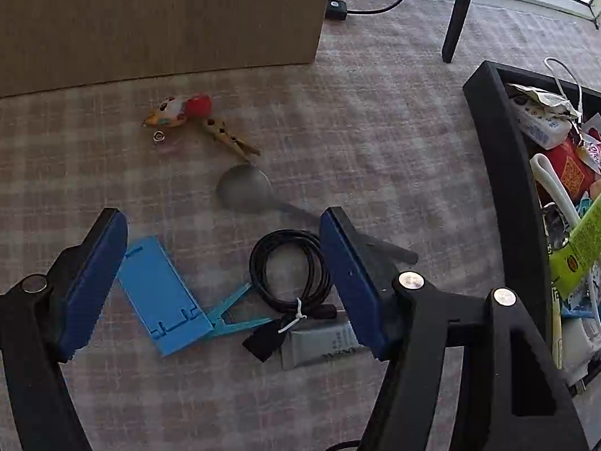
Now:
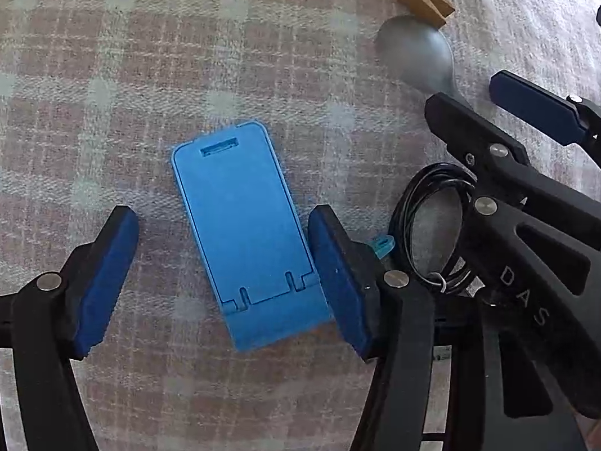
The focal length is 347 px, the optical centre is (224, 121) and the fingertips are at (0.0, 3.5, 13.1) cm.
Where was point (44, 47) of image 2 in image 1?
[35, 214]
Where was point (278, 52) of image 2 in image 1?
[161, 195]
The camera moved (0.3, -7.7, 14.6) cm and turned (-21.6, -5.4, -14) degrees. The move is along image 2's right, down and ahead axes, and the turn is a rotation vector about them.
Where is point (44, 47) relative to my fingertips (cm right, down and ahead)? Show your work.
In image 1: (35, 214)
Lens distortion: too large to triangulate
Depth ≈ 12.7 cm
Right of the camera ≈ -7.5 cm
Down from the camera ≈ -3.1 cm
Offset = (right, down, depth) - fingertips = (-7.5, -3.1, 12.7) - (0.0, 3.5, 13.1) = (-7.5, -6.6, -0.4) cm
Between the fingers? no
